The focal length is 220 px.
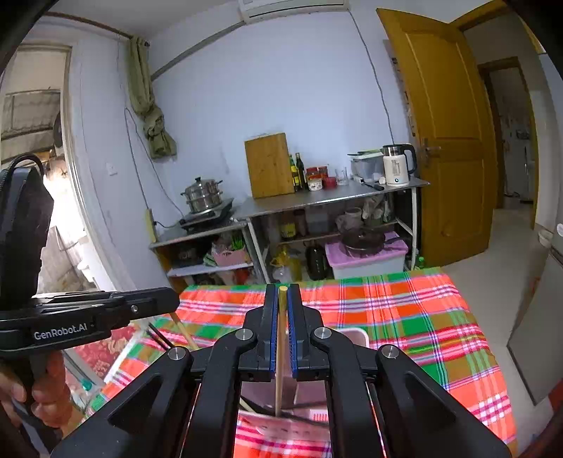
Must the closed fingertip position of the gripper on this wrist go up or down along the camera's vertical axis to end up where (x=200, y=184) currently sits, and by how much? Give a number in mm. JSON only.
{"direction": "up", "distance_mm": 379}

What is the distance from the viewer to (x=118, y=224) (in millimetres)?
1068

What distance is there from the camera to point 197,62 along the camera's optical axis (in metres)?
1.23

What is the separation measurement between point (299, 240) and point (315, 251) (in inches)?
6.62

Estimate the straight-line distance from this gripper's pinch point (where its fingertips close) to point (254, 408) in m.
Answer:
0.17

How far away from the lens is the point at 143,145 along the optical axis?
4.169ft

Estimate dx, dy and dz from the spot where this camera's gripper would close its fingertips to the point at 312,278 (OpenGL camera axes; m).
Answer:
(0.266, -0.308, -1.599)

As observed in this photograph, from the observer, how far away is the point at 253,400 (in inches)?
7.71

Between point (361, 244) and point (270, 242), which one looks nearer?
point (361, 244)

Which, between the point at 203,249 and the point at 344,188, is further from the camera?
the point at 203,249

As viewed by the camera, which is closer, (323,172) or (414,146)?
(414,146)

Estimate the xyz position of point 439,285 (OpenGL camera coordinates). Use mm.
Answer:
(362, -111, -386)

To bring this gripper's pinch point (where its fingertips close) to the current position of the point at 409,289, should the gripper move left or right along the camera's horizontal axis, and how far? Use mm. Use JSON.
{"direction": "right", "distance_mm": 290}

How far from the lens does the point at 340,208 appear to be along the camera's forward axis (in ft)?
5.13

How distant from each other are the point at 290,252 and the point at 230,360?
5.380ft

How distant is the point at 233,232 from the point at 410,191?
1165 millimetres

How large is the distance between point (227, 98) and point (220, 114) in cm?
13.7

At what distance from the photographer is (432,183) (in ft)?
3.72

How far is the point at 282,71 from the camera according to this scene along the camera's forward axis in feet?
4.14

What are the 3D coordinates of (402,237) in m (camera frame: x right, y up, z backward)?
(0.819, -0.011, -1.290)

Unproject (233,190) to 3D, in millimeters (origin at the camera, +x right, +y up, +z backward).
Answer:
(-370, 363, -1652)

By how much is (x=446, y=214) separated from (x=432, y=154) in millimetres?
448

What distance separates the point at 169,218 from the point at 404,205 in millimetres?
1768

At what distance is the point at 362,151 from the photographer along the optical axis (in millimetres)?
1298

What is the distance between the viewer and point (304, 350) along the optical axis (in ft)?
0.24
